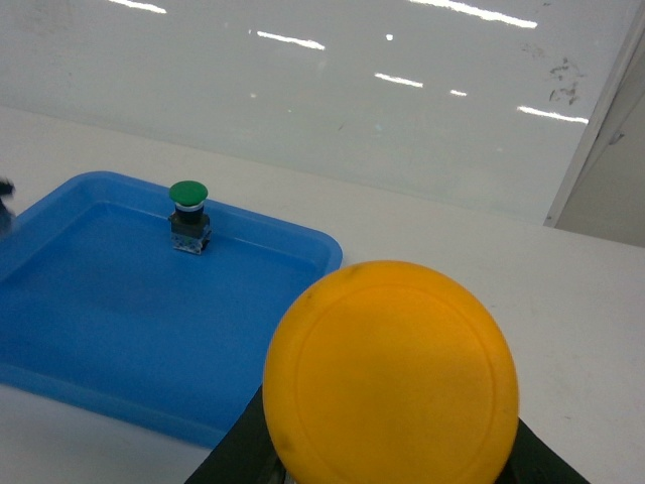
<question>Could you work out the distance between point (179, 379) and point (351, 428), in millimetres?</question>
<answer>Approximately 305 millimetres.</answer>
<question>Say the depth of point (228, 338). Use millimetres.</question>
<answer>369 millimetres.</answer>
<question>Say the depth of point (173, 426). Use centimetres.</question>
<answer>The depth is 27.8 centimetres.</answer>
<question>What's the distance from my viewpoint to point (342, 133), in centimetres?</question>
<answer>The camera is 60.5 centimetres from point (342, 133).</answer>
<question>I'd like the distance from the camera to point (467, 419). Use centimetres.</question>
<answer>Looks like 6.2 centimetres.</answer>
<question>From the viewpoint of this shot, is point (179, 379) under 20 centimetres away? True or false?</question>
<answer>False</answer>
